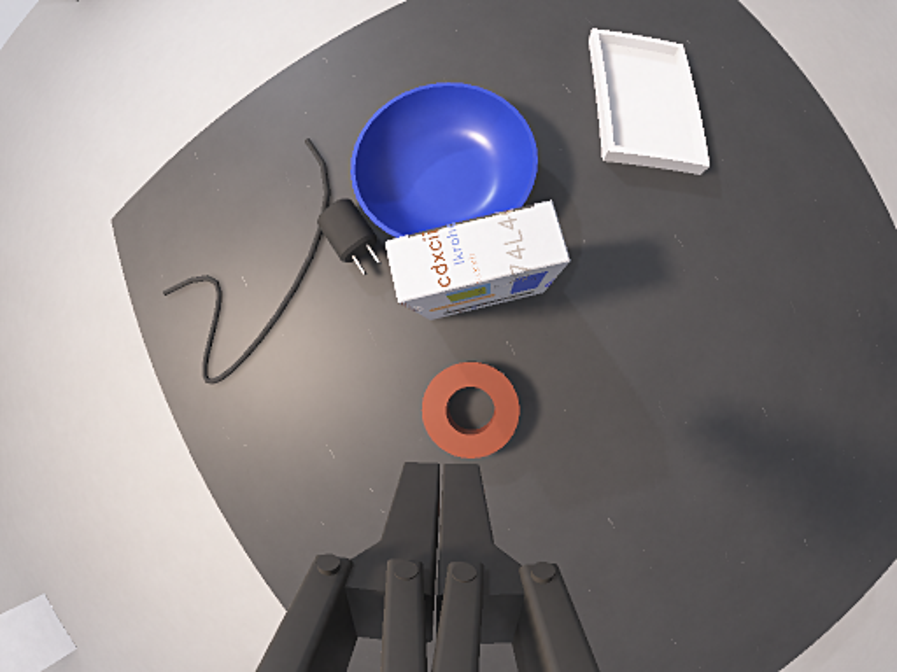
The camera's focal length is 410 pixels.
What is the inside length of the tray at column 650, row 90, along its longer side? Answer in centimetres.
11.7
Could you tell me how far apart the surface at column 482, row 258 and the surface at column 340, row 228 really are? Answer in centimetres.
13.3
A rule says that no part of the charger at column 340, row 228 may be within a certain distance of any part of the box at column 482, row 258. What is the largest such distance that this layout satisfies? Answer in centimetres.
2.9
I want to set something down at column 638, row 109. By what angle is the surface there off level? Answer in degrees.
0
